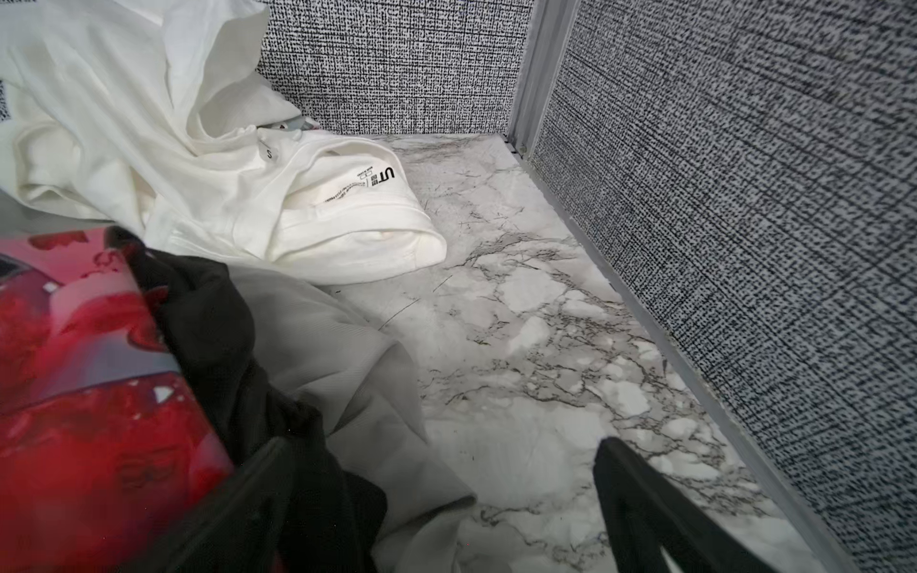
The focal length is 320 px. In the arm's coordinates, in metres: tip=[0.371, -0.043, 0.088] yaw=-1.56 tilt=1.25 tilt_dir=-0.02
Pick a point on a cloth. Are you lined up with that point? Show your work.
Cloth: at (141, 98)
Spot straight below the gripper: (426, 510)
Gap right in the picture ~ -0.190 m
Gap up in the picture ~ 0.184 m
Picture right, in the arm's axes = (cos(yaw), sin(yaw)) = (cos(-1.56), sin(-1.56)) = (0.011, -1.000)
Picture up, in the arm's axes = (-sin(yaw), cos(yaw)) = (1.000, 0.011)
Move = gap right * picture right + gap up * picture up = -0.190 * (0.011, -1.000) + 0.184 * (1.000, 0.011) = (0.182, 0.192) m
New position = tip + move = (0.371, -0.043) + (0.182, 0.192) = (0.553, 0.149) m
Length of the move = sqrt(0.182**2 + 0.192**2) = 0.265 m
Lined up (within 0.02 m)? 0.265 >= 0.02, so no
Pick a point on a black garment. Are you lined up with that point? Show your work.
Black garment: at (211, 323)
Spot straight below the gripper: (426, 510)
Gap right in the picture ~ -0.076 m
Gap up in the picture ~ 0.032 m
Picture right, in the arm's axes = (cos(yaw), sin(yaw)) = (cos(-1.56), sin(-1.56)) = (0.011, -1.000)
Picture up, in the arm's axes = (-sin(yaw), cos(yaw)) = (1.000, 0.011)
Move = gap right * picture right + gap up * picture up = -0.076 * (0.011, -1.000) + 0.032 * (1.000, 0.011) = (0.031, 0.076) m
New position = tip + move = (0.371, -0.043) + (0.031, 0.076) = (0.402, 0.033) m
Length of the move = sqrt(0.031**2 + 0.076**2) = 0.082 m
Lined up (within 0.02 m)? 0.082 >= 0.02, so no
